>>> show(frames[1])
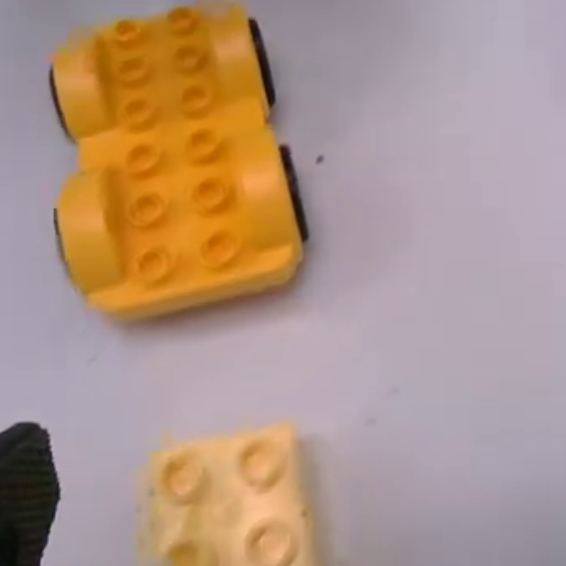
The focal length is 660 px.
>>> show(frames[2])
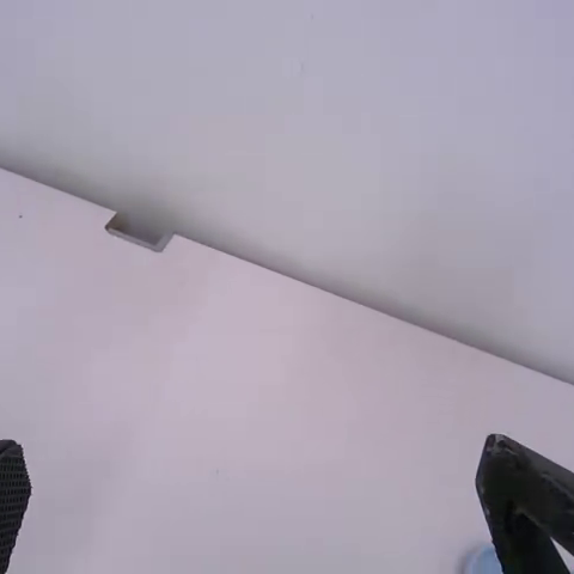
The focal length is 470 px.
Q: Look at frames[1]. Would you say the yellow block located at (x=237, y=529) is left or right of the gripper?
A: Left!
